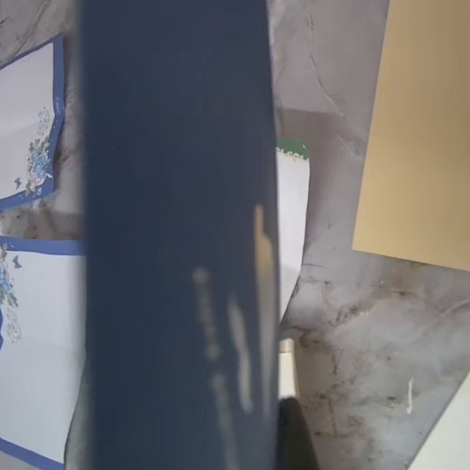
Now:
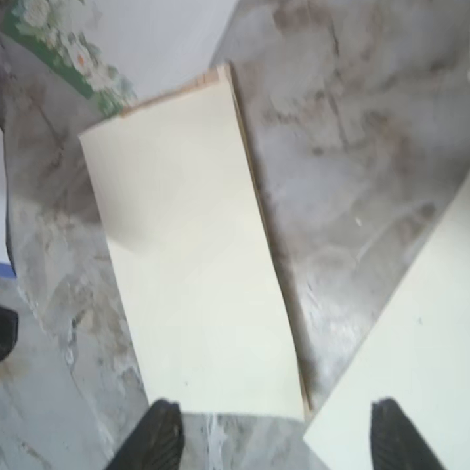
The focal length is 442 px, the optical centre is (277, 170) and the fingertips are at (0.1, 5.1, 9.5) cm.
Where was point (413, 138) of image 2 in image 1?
[376, 440]
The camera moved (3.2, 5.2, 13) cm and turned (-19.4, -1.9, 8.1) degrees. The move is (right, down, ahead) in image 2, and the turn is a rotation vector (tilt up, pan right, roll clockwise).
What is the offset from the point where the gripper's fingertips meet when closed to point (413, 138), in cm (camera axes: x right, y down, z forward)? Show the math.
Match in image 1: (376, 440)
Lens distortion: small, but non-square pixels can throw off triangulation
Estimated depth ~ 14.6 cm
Right of the camera = (x - centre x) * depth / focal length = (413 - 277) * 14.6 / 442 = 4.5 cm
Down from the camera = (y - centre y) * depth / focal length = (138 - 170) * 14.6 / 442 = -1.1 cm
Offset = (right, down, depth) - fingertips = (4.5, -1.1, 14.6) - (0.1, 5.1, 9.5) = (4.4, -6.2, 5.1) cm
If I closed now, would that point be between the fingertips? no
